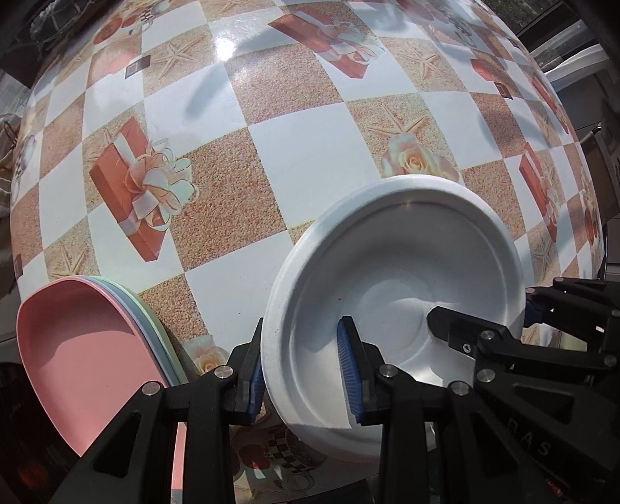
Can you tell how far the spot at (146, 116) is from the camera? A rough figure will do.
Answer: The spot at (146, 116) sits about 12cm away.
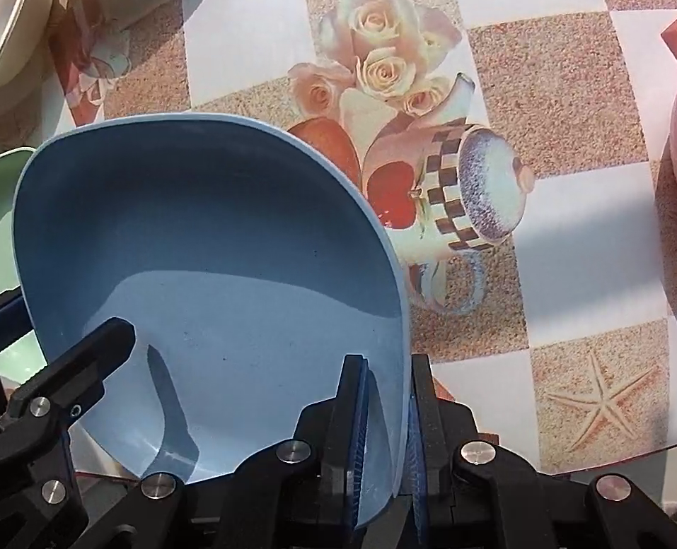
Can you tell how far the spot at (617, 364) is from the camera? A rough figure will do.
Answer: The spot at (617, 364) sits about 13cm away.
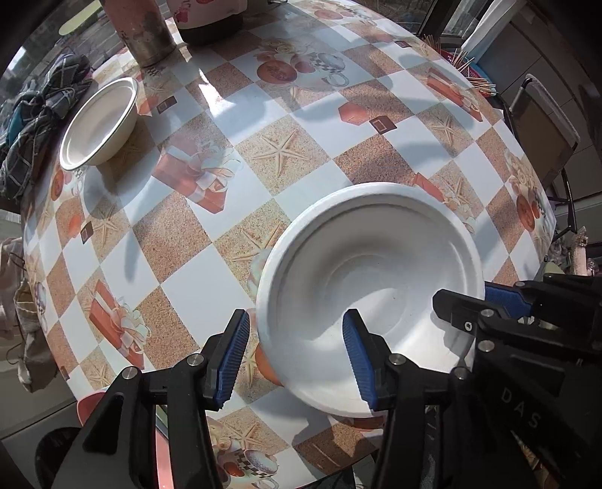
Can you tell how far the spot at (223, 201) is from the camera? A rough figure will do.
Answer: The spot at (223, 201) sits about 19cm away.
